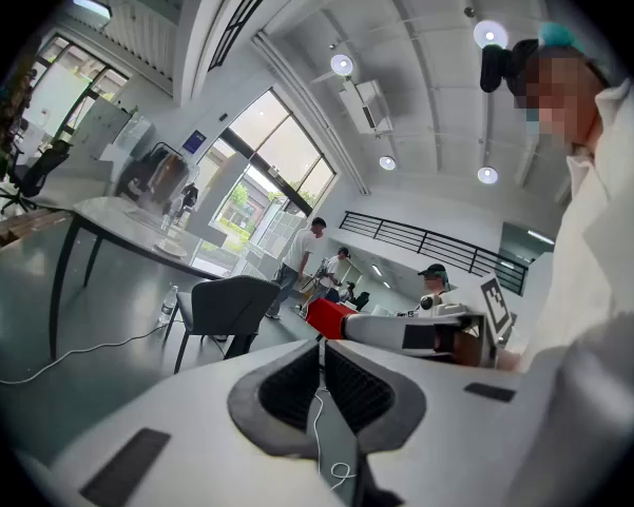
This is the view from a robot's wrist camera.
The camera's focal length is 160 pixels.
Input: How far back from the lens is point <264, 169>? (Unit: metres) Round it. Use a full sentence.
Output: Relative to the camera, point <264, 169> sits at a depth of 3.94 metres.
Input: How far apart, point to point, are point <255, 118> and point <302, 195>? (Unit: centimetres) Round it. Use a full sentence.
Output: Point <255, 118> and point <302, 195> sit about 266 centimetres from each other.
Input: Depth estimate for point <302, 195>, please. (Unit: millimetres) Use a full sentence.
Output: Seen from the camera, point <302, 195> lies at a depth of 5136 millimetres.
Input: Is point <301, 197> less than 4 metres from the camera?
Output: No.
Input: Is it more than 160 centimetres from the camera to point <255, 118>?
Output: Yes.
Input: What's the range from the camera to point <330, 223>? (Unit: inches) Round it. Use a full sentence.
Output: Seen from the camera, point <330, 223> lies at a depth of 233 inches.
